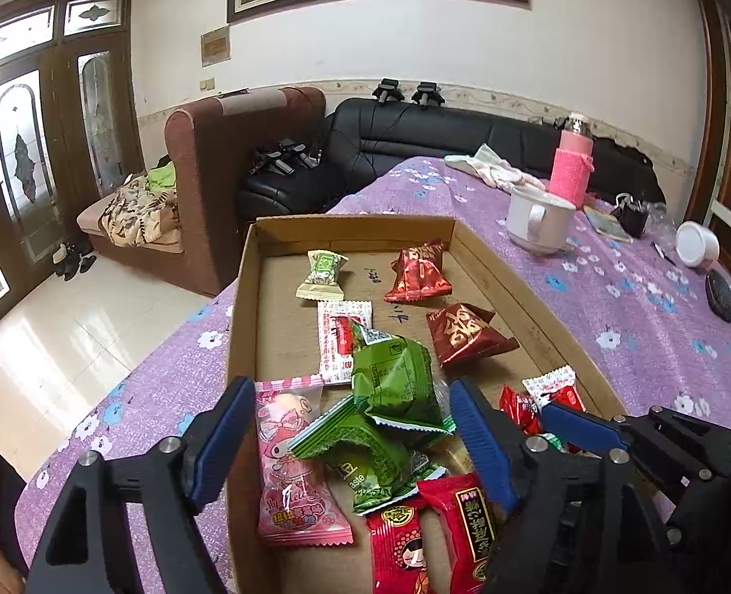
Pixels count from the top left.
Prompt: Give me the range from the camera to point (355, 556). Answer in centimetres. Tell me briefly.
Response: Point (355, 556) is at a depth of 10.4 centimetres.

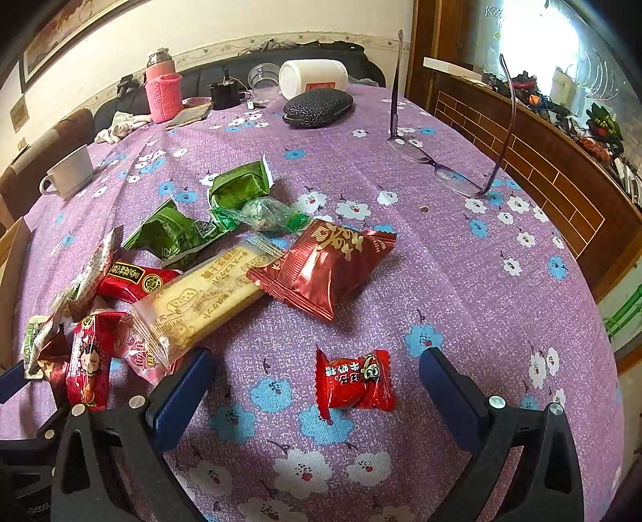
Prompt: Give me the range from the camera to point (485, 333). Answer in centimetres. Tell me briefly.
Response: Point (485, 333) is at a depth of 11.7 centimetres.

